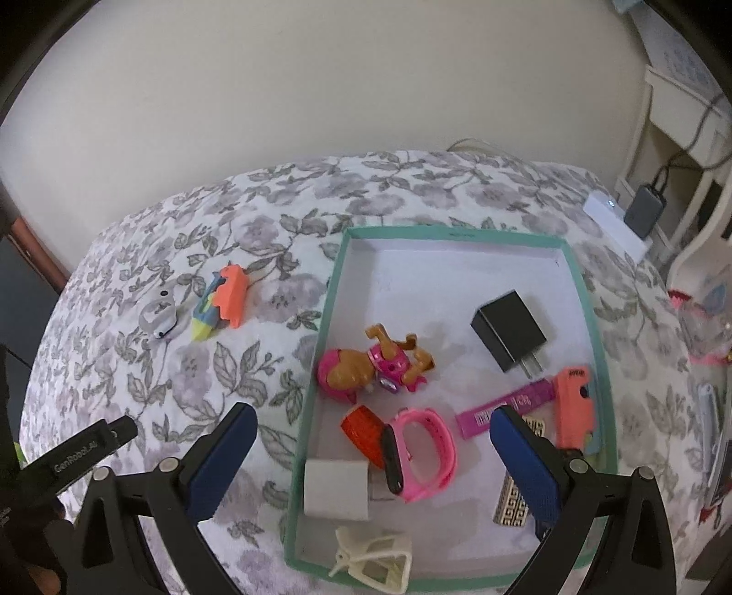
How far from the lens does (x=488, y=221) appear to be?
297 millimetres

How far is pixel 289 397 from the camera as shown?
8.74 inches

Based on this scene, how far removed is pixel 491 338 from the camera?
0.661ft

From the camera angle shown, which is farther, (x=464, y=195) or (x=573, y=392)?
(x=464, y=195)

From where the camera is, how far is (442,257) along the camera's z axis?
27.1 centimetres

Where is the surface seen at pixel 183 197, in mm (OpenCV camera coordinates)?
(-399, -265, 458)

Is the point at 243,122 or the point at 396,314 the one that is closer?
the point at 396,314

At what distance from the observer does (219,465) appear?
74mm

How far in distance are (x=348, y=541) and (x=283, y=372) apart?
0.148m

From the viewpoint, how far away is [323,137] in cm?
41.3

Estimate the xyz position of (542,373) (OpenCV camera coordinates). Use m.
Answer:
(0.142, 0.042, 0.200)

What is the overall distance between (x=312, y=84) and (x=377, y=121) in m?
0.130

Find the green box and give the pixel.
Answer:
(336, 293)

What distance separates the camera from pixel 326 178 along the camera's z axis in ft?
1.244

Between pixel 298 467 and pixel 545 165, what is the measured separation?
540 mm

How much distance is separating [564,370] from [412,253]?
181 millimetres

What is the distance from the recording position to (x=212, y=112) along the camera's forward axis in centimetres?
35.2

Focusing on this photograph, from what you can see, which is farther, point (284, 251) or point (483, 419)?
point (284, 251)
